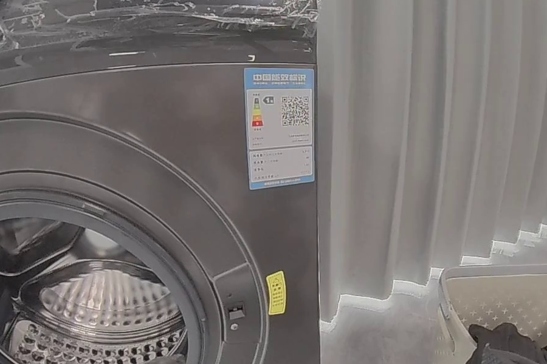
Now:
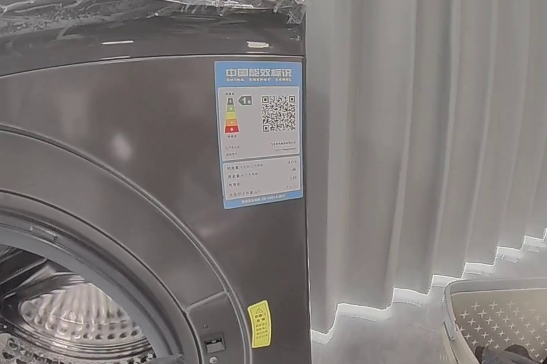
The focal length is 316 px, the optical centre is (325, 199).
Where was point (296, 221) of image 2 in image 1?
[308, 207]
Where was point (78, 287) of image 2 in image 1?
[97, 275]
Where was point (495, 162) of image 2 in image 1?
[490, 159]
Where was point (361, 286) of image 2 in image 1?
[363, 277]
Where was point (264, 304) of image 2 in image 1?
[280, 274]
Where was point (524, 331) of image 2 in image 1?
[516, 316]
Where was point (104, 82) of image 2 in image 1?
[153, 83]
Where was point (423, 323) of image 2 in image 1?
[422, 312]
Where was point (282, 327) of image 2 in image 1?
[295, 296]
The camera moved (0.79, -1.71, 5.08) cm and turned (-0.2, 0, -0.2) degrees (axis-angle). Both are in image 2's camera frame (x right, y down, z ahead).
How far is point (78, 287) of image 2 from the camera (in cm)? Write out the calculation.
In image 1: (97, 275)
Lens distortion: too large to triangulate
Depth by eye ≈ 45.8 cm
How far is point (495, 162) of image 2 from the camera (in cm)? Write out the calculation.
In image 1: (490, 159)
Lens distortion: too large to triangulate
Depth by eye ≈ 111.6 cm
